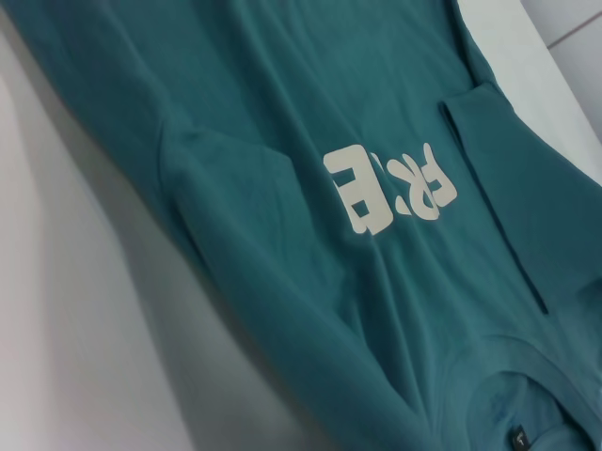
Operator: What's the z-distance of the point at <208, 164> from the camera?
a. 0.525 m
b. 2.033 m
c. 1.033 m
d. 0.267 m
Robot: d
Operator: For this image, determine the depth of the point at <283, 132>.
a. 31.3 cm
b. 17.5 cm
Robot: a
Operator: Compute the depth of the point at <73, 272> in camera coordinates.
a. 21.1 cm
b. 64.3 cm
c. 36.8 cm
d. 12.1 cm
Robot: a
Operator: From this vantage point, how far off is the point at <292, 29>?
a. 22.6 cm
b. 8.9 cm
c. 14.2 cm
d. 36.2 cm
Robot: d
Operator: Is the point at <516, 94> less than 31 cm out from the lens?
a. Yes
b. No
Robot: b
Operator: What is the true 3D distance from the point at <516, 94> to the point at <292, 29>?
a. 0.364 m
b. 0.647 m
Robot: a
